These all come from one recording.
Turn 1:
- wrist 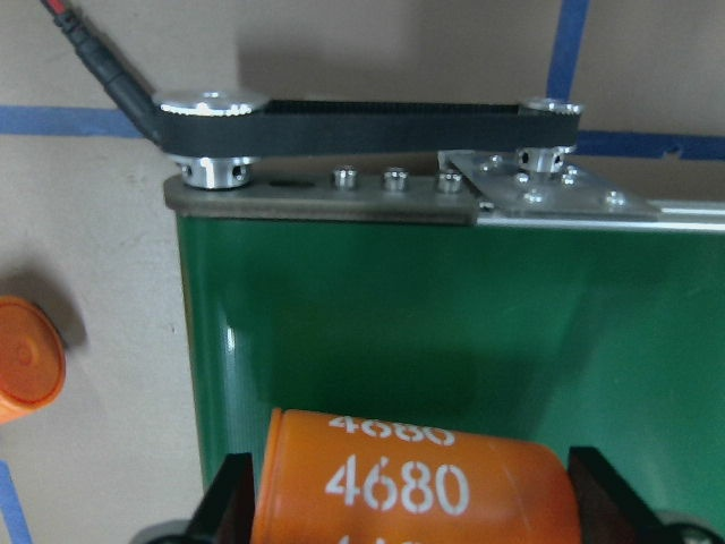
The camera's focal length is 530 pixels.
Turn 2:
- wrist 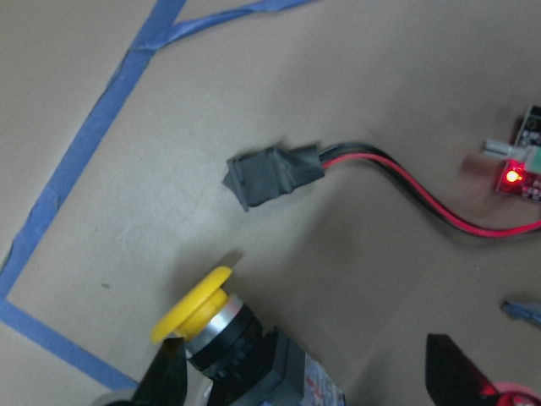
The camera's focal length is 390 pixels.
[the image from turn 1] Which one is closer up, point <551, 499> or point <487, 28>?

Point <551, 499>

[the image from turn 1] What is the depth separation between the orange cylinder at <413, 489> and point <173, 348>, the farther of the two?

Roughly 10.3cm

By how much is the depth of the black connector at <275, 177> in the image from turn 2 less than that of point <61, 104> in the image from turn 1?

3.3cm

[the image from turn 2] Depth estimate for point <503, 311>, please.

Roughly 17.0cm

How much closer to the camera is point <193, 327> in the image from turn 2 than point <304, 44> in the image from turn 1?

4.0cm

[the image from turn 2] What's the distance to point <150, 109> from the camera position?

Roughly 16.1cm

